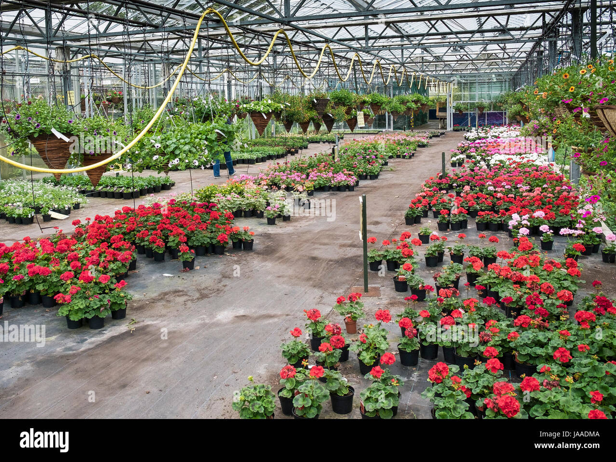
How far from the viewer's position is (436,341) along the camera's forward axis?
4.12 meters

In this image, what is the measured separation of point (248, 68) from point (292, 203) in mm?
13308

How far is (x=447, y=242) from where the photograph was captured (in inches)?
302

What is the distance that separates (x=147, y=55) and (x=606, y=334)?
60.3 ft

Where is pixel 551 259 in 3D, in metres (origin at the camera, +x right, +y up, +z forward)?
(2.45, -0.29, 5.32)

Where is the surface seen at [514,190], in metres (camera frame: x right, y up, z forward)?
(3.58, 0.71, 9.18)

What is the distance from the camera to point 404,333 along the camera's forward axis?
4.37 metres

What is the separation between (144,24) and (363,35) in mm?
12395

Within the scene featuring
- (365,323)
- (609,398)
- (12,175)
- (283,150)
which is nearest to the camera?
(609,398)

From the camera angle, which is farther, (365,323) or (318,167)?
(318,167)

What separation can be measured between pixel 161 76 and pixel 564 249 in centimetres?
1895

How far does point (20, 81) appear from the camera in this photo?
1496 cm

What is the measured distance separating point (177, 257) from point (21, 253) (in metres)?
2.08

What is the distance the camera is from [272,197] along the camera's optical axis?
33.3 ft

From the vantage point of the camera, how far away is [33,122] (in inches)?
219

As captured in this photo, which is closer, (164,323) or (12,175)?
(164,323)

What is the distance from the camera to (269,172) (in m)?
13.2

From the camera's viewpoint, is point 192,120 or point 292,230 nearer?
point 292,230

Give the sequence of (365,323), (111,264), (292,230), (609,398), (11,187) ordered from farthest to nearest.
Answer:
1. (11,187)
2. (292,230)
3. (111,264)
4. (365,323)
5. (609,398)

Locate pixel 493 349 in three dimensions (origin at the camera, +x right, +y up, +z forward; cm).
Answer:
(119, -76, 340)

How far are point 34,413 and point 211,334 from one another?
1.60 meters

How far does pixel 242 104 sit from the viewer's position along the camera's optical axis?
1246 cm

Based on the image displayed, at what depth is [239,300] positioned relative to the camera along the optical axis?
5.62 meters
